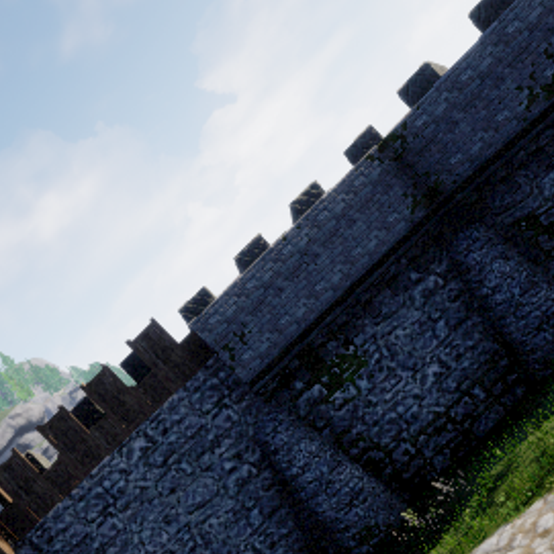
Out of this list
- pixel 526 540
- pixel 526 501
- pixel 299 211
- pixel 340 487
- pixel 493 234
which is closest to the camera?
pixel 526 540

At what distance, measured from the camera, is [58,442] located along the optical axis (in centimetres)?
1926

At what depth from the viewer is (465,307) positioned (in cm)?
2196

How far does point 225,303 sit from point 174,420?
3.97 meters

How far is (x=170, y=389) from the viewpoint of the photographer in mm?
20044

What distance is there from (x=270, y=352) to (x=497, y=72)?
966 cm

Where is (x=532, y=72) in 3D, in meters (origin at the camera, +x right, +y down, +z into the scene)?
(6.55, -5.00, 19.89)

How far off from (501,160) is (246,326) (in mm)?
8626

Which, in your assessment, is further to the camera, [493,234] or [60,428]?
[493,234]

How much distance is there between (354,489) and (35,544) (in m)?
10.1

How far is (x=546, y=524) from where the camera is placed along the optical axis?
977 cm

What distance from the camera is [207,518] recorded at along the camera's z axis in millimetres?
19546

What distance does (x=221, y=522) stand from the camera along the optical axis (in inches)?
771

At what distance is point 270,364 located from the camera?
20.2 metres

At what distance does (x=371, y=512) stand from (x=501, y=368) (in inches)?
256

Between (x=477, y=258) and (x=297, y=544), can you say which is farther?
(x=477, y=258)

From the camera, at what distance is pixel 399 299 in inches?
855

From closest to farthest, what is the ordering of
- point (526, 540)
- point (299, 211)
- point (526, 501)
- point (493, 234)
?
point (526, 540), point (526, 501), point (493, 234), point (299, 211)

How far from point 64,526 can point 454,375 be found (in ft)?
43.7

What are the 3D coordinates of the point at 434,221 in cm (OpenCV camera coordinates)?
(473, -141, 2186)

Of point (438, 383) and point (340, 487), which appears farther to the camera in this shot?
point (438, 383)

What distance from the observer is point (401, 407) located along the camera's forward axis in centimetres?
2110

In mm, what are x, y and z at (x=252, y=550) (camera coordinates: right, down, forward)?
(-719, 8714, 19555)
